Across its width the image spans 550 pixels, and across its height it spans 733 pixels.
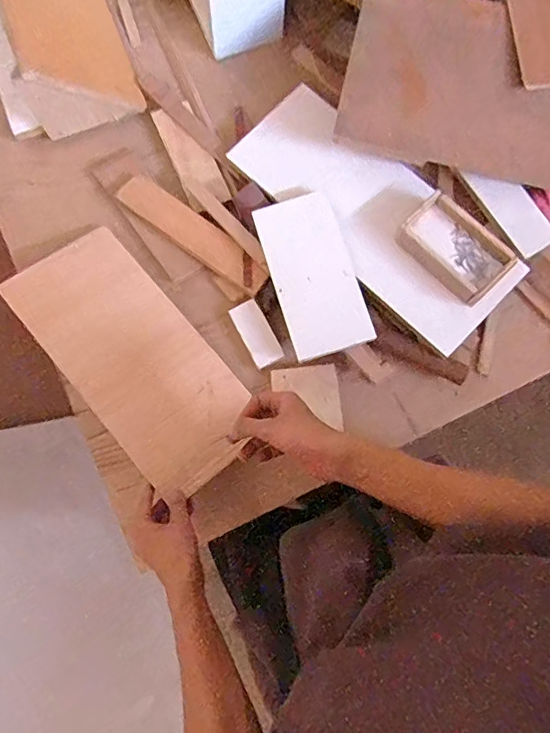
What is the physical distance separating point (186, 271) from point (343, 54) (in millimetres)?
390

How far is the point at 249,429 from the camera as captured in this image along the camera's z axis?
53.3cm

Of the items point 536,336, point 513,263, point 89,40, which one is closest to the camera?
point 513,263

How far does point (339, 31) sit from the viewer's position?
722 millimetres

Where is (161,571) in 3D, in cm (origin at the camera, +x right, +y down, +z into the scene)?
(-12.3, 22.2, 54.6)

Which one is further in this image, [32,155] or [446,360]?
[32,155]

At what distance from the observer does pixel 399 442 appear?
0.70 meters

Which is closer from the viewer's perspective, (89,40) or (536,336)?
(536,336)

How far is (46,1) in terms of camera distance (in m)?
0.79

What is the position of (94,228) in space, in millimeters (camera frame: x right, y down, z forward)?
(-269, -206, 752)

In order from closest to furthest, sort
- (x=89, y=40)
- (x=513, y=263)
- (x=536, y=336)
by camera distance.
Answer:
(x=513, y=263) → (x=536, y=336) → (x=89, y=40)

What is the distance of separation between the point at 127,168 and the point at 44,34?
25.0 cm

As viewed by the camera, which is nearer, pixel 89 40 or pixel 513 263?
pixel 513 263

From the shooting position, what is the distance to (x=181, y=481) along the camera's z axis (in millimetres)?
655

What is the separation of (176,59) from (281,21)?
6.96 inches

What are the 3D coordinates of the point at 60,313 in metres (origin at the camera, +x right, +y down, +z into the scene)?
(-0.293, -0.072, 0.688)

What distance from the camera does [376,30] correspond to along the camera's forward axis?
705 mm

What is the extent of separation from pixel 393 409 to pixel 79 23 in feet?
2.54

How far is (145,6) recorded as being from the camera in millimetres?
829

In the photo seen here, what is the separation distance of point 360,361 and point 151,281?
1.053 feet

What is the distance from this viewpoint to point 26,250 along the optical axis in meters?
0.74

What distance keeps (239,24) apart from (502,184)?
45.5 centimetres

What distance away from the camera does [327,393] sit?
0.70 m
